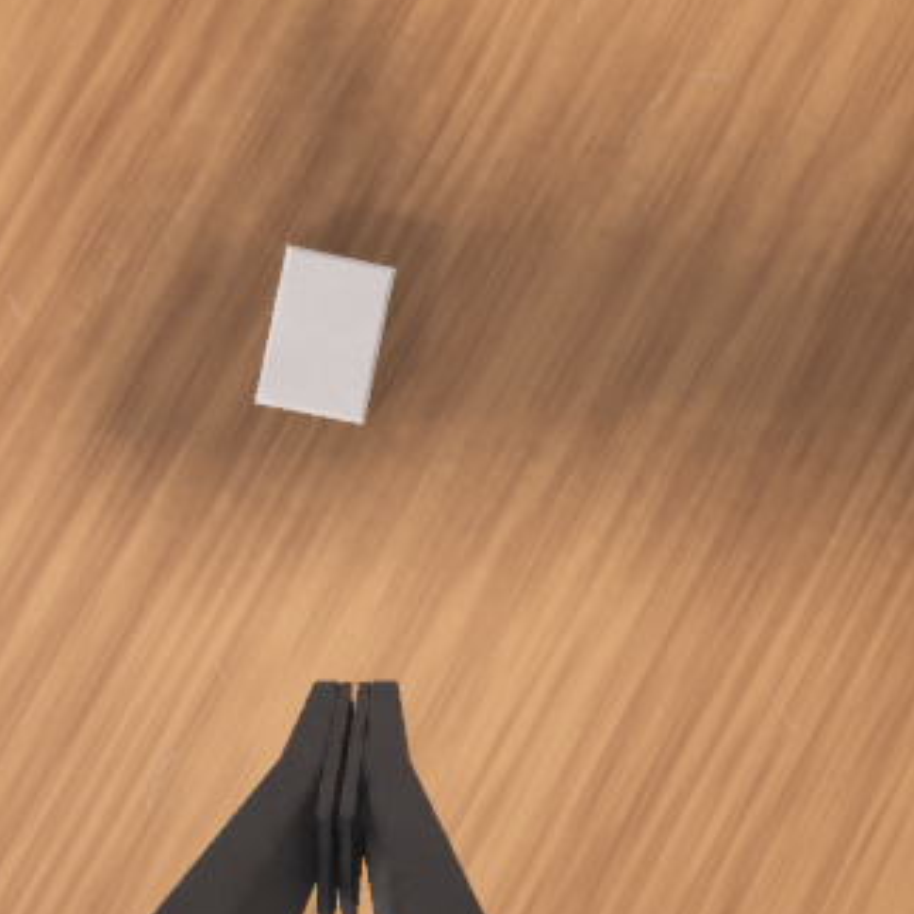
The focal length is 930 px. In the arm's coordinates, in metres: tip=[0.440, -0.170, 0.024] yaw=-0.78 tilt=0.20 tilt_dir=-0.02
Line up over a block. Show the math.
Block: at (324, 335)
Going straight down, the gripper lands at: (327, 565)
Gap right in the picture ≈ -0.001 m
Gap up in the picture ≈ 0.059 m
Picture right, in the arm's axes = (cos(yaw), sin(yaw)) = (cos(-0.78), sin(-0.78)) = (0.711, -0.703)
Picture up, in the arm's axes = (-sin(yaw), cos(yaw)) = (0.703, 0.711)
Move = gap right × picture right + gap up × picture up = -0.001 × (0.711, -0.703) + 0.059 × (0.703, 0.711) = (0.041, 0.043) m
Target = tip + move = (0.440, -0.170) + (0.041, 0.043) = (0.481, -0.127) m
Length of the move = √(0.041² + 0.043²) = 0.059 m
Already lined up (within 0.02 m)? 0.059 ≥ 0.02, so no
